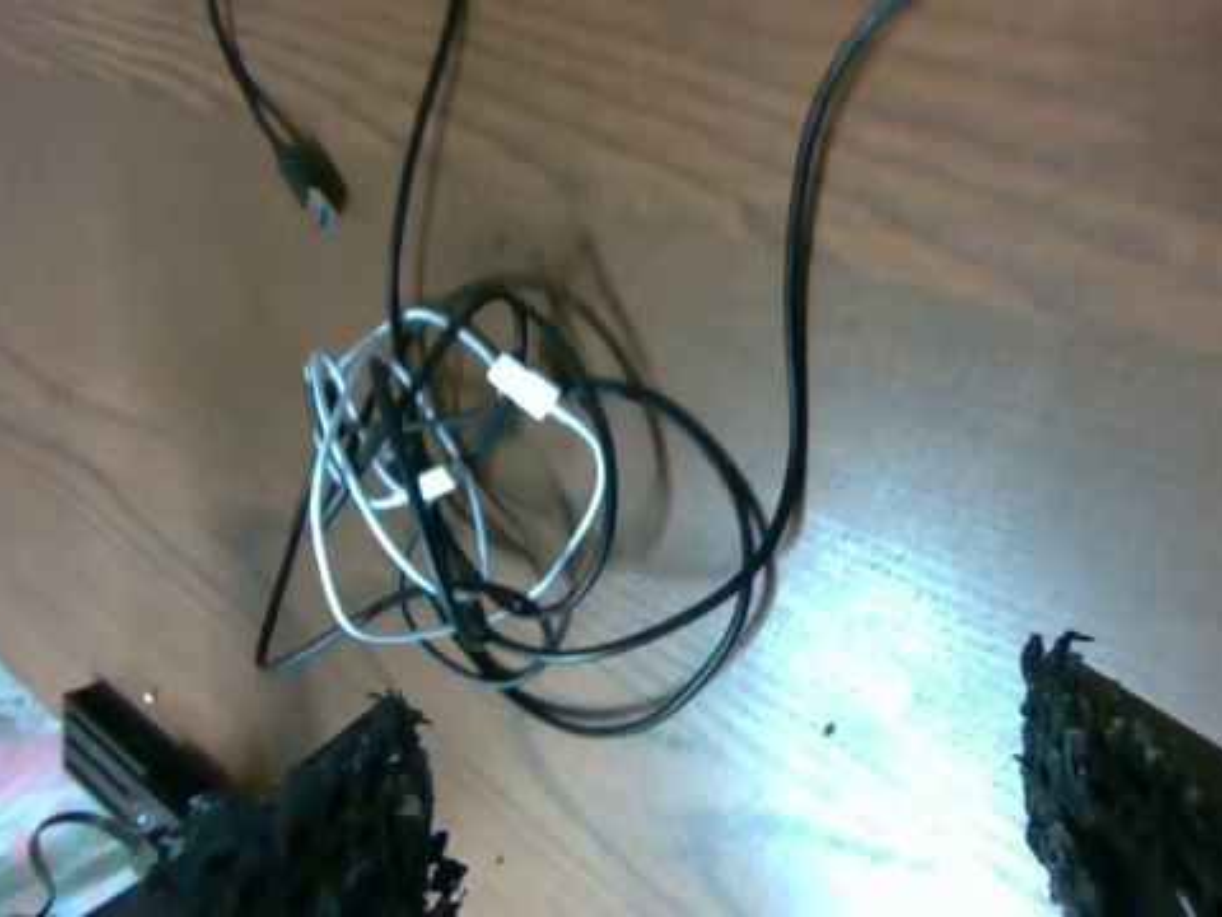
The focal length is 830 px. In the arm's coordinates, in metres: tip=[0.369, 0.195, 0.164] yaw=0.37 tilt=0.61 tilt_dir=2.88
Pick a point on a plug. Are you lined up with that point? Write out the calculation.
Plug: at (309, 169)
Where the gripper would land if it went straight down: (992, 530)
Error right in the picture ≈ -0.297 m
Error up in the picture ≈ 0.140 m
Picture right, in the arm's axes = (cos(yaw), sin(yaw)) = (cos(0.37), sin(0.37)) = (0.932, 0.362)
Picture up, in the arm's axes = (-sin(yaw), cos(yaw)) = (-0.362, 0.932)
Move = error right × picture right + error up × picture up = -0.297 × (0.932, 0.362) + 0.140 × (-0.362, 0.932) = (-0.327, 0.023) m
Goal = tip + move = (0.369, 0.195) + (-0.327, 0.023) = (0.042, 0.218) m
Length of the move = √((-0.327)² + 0.023²) = 0.328 m
Lined up (within 0.02 m)? 0.328 ≥ 0.02, so no
